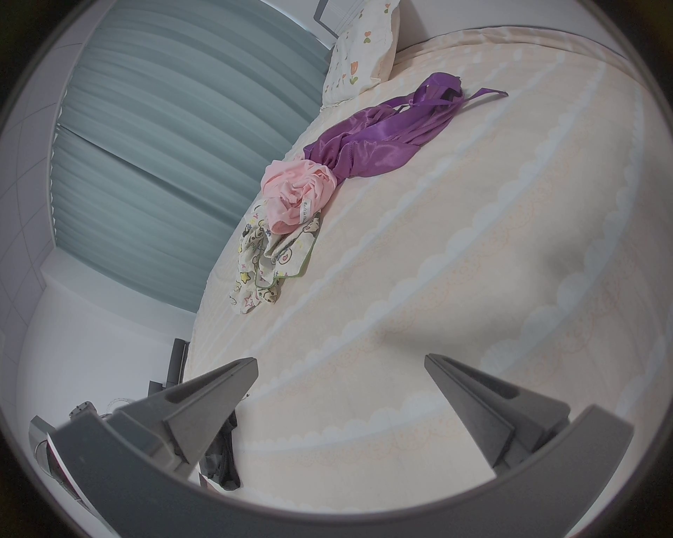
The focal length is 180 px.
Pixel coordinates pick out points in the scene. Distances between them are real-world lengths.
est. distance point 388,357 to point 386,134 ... 9.7in
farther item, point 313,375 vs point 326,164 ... point 326,164
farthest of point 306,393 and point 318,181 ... point 318,181
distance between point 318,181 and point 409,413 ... 11.7in
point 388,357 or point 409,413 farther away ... point 388,357
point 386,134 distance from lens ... 7.6in
